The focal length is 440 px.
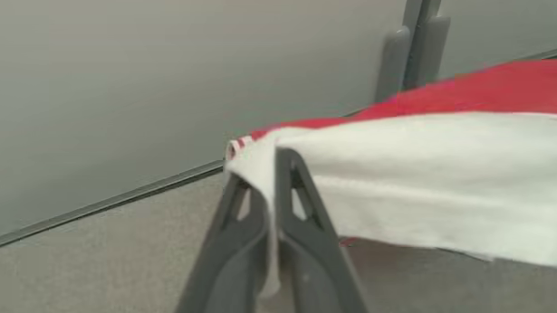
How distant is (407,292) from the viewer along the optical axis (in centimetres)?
28.4

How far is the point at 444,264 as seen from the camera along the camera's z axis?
294mm

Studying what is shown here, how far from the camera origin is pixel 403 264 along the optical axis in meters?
0.296

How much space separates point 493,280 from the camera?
28.6 centimetres
